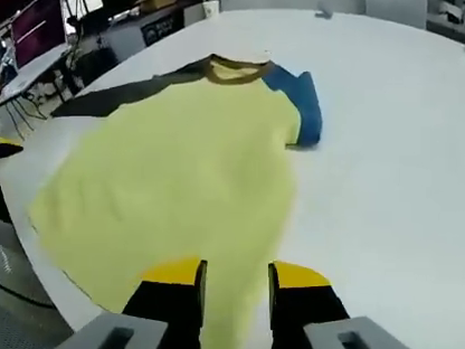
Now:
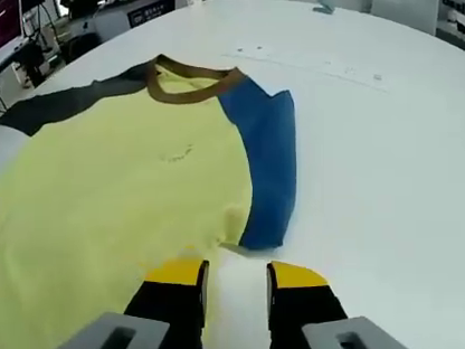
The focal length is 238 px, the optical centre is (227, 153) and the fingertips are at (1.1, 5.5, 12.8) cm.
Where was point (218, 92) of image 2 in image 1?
[261, 75]
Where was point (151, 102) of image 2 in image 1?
[211, 85]
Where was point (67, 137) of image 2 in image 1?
[141, 114]
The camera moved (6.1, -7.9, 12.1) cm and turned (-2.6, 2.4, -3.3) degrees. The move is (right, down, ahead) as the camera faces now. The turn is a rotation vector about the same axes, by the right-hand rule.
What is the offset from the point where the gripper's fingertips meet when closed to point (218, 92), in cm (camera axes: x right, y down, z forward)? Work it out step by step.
Same point in image 1: (261, 75)
Lens distortion: too large to triangulate
Estimated depth: about 27.7 cm
Right of the camera: about -1.1 cm
Down from the camera: about -7.4 cm
From the fingertips = (right, down, depth) - fingertips = (-1.1, -7.4, 27.7) - (1.1, 5.5, 12.8) = (-2.2, -12.9, 14.9) cm
Between the fingers? no
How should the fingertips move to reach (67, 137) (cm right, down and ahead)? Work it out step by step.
Same point in image 1: (141, 114)
Lens distortion: too large to triangulate
Estimated depth: about 25.8 cm
Right of the camera: about -20.8 cm
Down from the camera: about -2.2 cm
From the fingertips = (right, down, depth) - fingertips = (-20.8, -2.2, 25.8) - (1.1, 5.5, 12.8) = (-21.9, -7.7, 13.0) cm
Between the fingers? no
